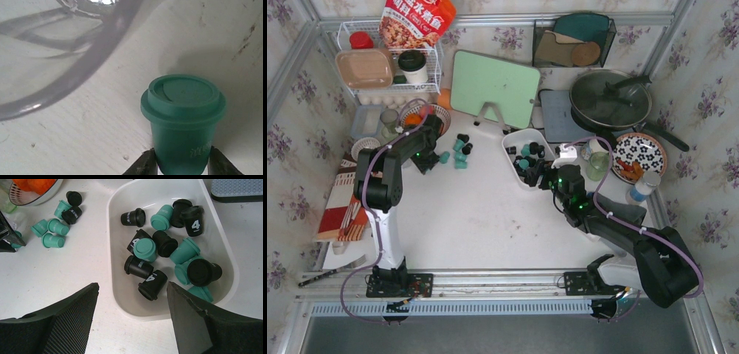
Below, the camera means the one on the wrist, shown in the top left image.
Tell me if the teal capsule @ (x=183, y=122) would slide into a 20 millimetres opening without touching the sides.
no
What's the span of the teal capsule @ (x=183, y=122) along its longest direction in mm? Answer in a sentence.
The longest side of the teal capsule @ (x=183, y=122) is approximately 47 millimetres.
